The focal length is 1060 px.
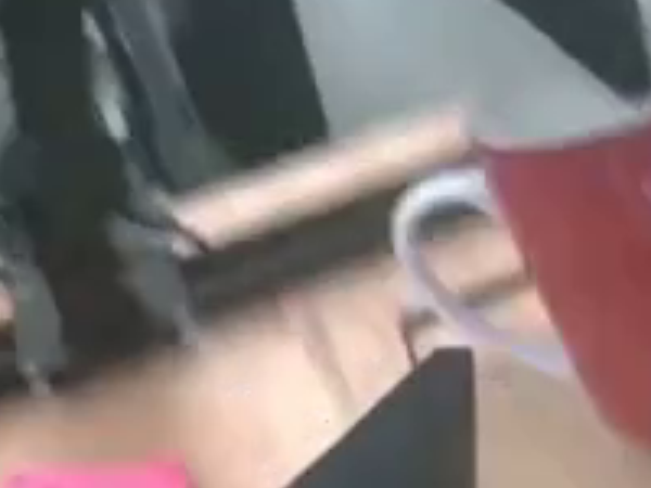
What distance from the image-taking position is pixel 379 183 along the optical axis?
34.95 inches

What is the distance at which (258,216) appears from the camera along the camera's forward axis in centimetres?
90.2

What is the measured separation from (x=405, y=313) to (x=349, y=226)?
4.64 inches

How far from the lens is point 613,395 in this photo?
0.34 meters

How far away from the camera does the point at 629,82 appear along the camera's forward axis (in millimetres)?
364

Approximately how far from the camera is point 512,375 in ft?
1.48

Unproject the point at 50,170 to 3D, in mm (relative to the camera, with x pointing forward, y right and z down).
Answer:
(691, -169, -45)

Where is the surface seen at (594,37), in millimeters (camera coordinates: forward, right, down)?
(359, 94, -71)

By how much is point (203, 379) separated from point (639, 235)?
48.5cm

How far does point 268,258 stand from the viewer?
2.731 ft

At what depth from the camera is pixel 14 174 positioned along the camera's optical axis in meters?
0.70

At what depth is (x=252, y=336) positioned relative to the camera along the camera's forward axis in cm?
78.0

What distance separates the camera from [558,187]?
31.9cm

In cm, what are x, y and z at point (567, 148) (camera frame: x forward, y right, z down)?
(31.6, 7.4, -2.9)
